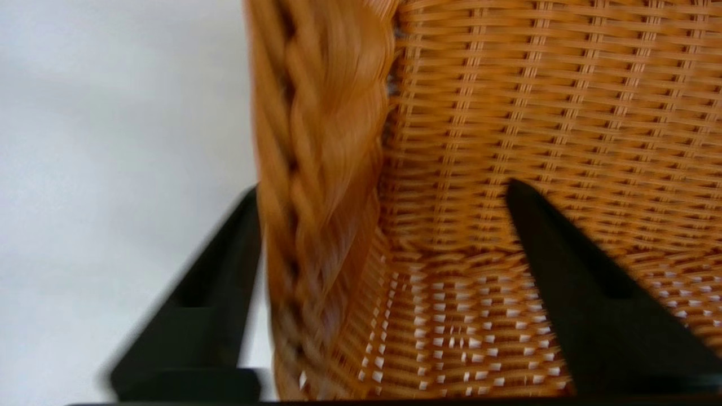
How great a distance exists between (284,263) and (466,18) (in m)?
0.12

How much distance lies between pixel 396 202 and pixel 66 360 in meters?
0.21

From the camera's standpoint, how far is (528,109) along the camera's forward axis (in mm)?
158

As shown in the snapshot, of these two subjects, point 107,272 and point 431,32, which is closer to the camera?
point 431,32

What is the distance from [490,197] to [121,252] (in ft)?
0.60

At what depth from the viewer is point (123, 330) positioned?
200mm

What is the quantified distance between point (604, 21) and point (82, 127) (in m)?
0.22

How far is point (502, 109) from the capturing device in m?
0.16

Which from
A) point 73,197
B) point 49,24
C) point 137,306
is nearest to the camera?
point 49,24

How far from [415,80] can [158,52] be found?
0.344 feet

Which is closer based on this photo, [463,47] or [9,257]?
[463,47]

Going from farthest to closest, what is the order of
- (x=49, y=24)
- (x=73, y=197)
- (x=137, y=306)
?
1. (x=137, y=306)
2. (x=73, y=197)
3. (x=49, y=24)

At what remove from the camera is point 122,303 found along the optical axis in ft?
0.63

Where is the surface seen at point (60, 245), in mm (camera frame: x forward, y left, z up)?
(175, 149, -18)

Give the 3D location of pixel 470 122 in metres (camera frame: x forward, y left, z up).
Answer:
(0.158, -0.045, 0.037)

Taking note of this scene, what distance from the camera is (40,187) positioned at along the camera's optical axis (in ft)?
0.53

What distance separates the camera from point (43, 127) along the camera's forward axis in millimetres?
153

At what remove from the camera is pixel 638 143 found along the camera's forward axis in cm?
16.5

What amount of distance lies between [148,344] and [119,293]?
0.15 meters

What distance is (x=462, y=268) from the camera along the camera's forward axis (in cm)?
17.8

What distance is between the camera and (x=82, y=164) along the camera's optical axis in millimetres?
161

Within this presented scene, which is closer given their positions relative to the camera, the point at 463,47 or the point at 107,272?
the point at 463,47

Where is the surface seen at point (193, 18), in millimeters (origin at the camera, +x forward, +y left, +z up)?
(142, 69, 75)
